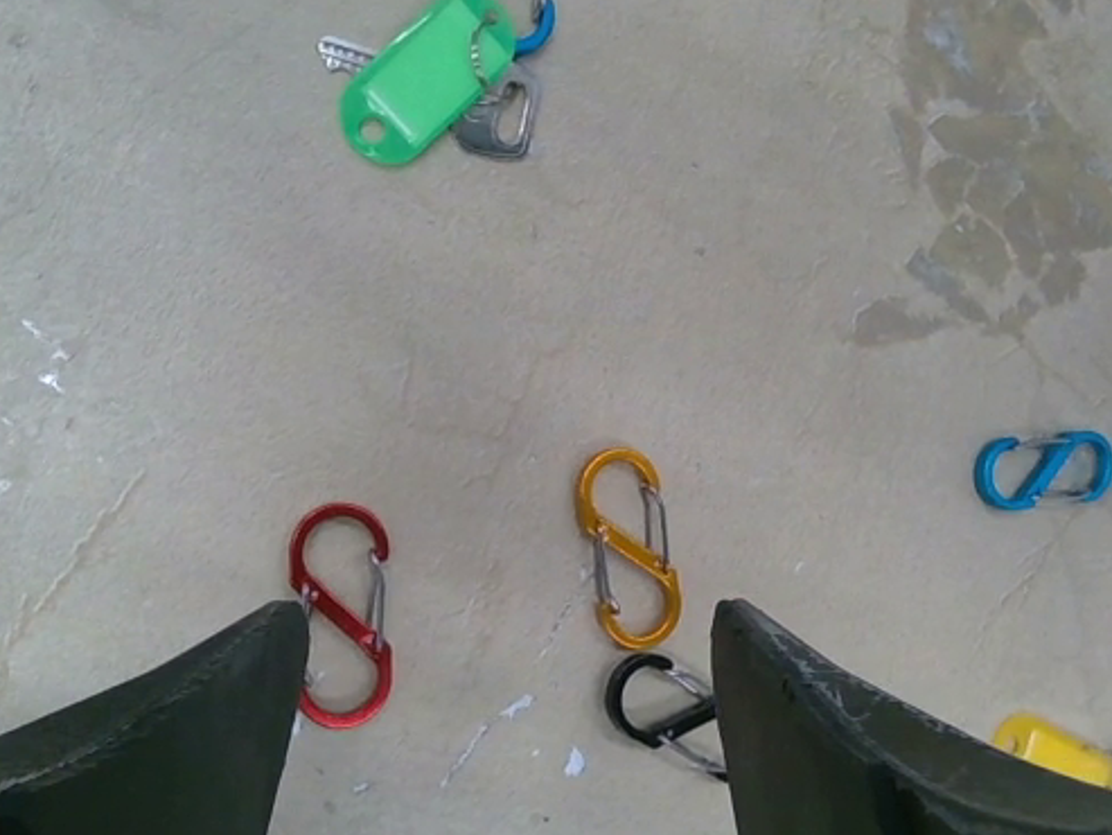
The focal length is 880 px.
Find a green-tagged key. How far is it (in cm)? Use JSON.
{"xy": [425, 80], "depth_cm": 20.3}
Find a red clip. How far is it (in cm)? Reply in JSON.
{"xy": [375, 648], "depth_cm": 20.1}
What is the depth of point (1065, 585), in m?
0.28
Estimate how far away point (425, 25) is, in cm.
20.2
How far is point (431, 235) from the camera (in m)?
0.21
